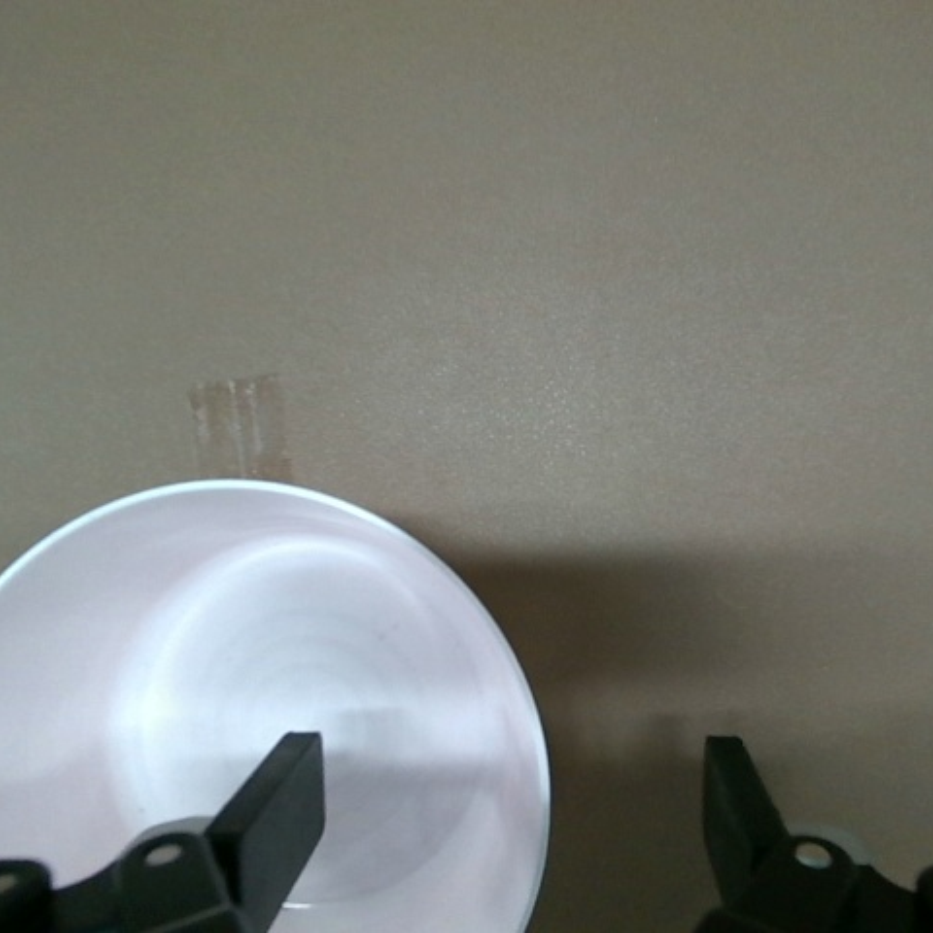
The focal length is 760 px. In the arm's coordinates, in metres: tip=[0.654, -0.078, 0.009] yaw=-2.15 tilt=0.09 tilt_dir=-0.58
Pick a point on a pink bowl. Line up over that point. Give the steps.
Pink bowl: pixel (187, 681)
Going straight down, the gripper lands at: (514, 759)
Gap right in the picture ≈ -0.079 m
Gap up in the picture ≈ 0.014 m
Picture right, in the arm's axes = (cos(yaw), sin(yaw)) = (cos(-2.15), sin(-2.15)) = (-0.547, -0.837)
Picture up, in the arm's axes = (-sin(yaw), cos(yaw)) = (0.837, -0.547)
Move = gap right × picture right + gap up × picture up = -0.079 × (-0.547, -0.837) + 0.014 × (0.837, -0.547) = (0.055, 0.058) m
Target = tip + move = (0.654, -0.078) + (0.055, 0.058) = (0.709, -0.020) m
Distance to move = √(0.055² + 0.058²) = 0.080 m
Lined up before moving (within 0.02 m)? 0.080 ≥ 0.02, so no
